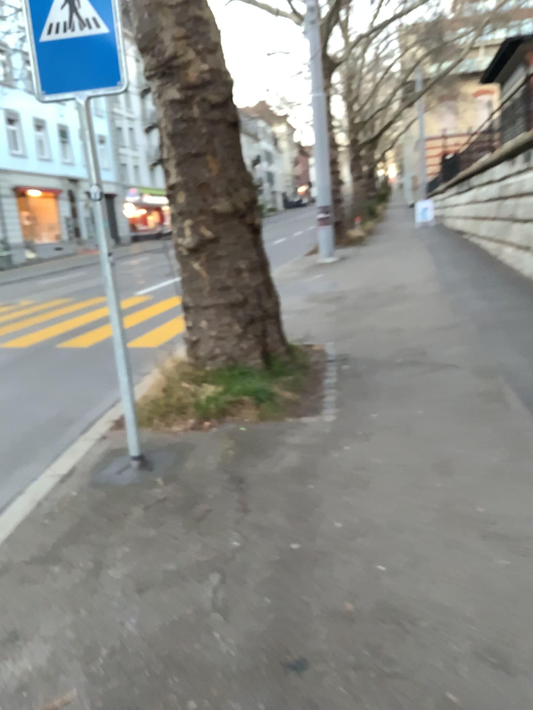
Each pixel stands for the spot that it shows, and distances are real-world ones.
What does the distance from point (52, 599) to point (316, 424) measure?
2.14 meters

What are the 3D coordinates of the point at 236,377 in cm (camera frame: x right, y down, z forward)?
(-23, 23, 459)

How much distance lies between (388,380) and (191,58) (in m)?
2.97

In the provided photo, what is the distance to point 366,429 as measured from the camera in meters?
3.98

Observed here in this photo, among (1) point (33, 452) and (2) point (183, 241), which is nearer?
(1) point (33, 452)

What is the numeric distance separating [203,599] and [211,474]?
119 centimetres

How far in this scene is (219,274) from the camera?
4957 mm

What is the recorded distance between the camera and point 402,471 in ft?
10.9

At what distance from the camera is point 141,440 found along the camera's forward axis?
4246 mm

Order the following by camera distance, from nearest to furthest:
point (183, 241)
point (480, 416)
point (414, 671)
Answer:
1. point (414, 671)
2. point (480, 416)
3. point (183, 241)

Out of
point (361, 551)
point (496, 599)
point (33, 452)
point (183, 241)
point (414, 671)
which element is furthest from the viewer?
point (183, 241)

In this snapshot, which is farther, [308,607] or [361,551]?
[361,551]

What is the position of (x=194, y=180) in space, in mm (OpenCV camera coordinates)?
(-568, -1337, 4785)

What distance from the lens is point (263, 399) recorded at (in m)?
4.59

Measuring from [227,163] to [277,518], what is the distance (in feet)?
9.90

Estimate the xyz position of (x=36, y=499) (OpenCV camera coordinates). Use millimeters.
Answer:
(-1527, 1014, 3986)

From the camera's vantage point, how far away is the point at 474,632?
80.9 inches

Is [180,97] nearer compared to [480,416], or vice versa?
[480,416]

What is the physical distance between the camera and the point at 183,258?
4.94m

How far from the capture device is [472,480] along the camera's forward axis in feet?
10.2

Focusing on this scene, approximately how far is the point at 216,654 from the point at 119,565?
816 mm

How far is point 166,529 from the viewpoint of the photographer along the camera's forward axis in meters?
3.03

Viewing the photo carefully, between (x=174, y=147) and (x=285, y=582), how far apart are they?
3.50 m
